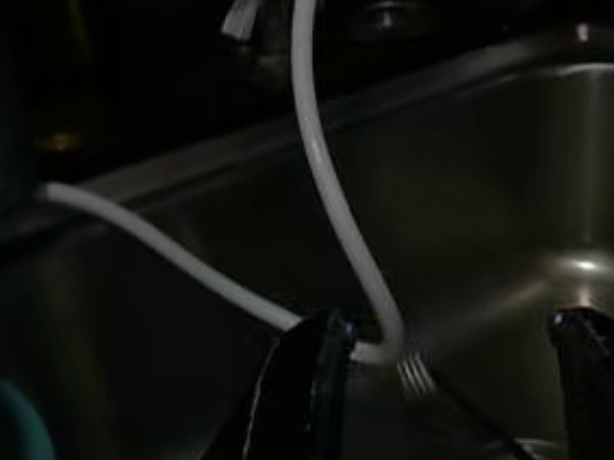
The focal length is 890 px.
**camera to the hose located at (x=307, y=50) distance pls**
about 18 in

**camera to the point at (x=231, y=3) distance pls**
about 25 in

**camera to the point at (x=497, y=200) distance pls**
about 27 in

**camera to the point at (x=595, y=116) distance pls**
about 26 in

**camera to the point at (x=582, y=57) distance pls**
about 27 in

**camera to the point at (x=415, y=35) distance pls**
about 26 in

